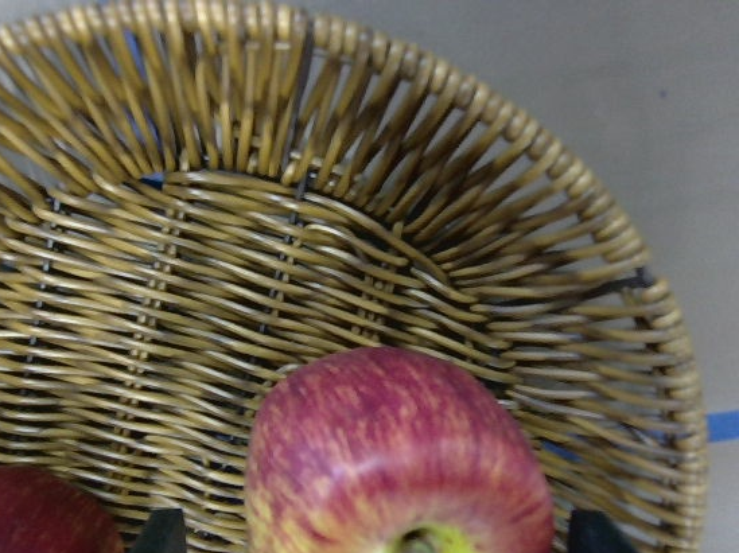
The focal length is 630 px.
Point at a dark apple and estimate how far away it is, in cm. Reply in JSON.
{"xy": [399, 507], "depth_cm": 13.5}
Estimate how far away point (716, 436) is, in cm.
21.5
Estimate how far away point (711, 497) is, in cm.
22.2
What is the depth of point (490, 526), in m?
0.140
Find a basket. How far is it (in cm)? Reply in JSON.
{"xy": [151, 205], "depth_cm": 18.8}
